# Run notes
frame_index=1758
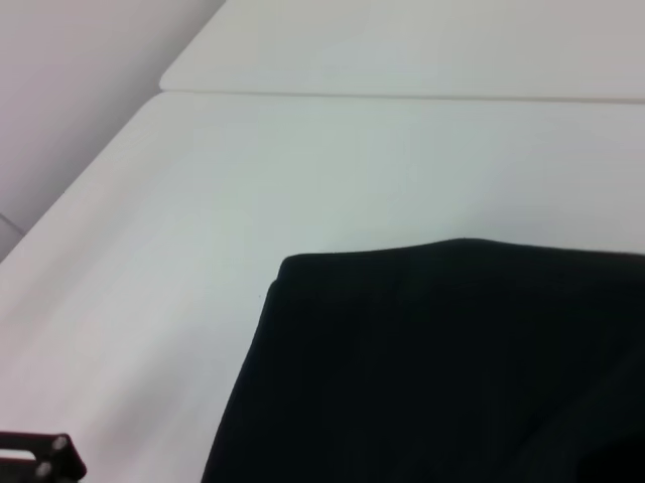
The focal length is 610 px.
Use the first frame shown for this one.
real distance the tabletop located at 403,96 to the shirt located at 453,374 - 24.3 centimetres
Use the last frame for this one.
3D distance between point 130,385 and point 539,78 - 33.3 centimetres
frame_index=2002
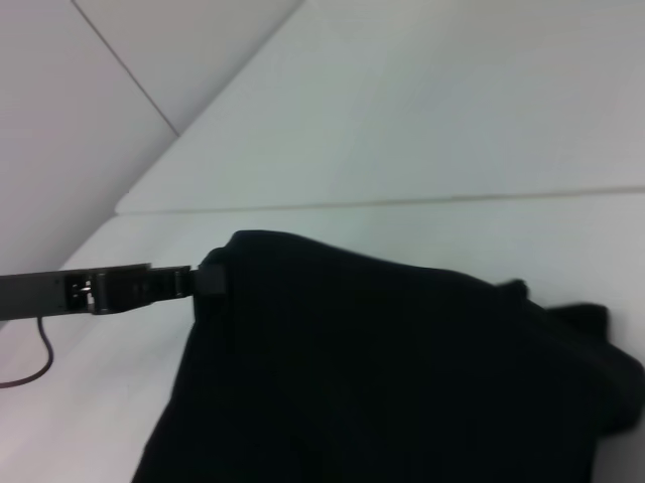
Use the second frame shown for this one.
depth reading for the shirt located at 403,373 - 35.4 centimetres
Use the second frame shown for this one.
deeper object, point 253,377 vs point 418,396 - Point 253,377
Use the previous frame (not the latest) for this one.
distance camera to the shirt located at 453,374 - 28.7 centimetres
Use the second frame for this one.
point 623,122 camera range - 43.2 centimetres
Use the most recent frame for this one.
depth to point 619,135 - 42.4 centimetres
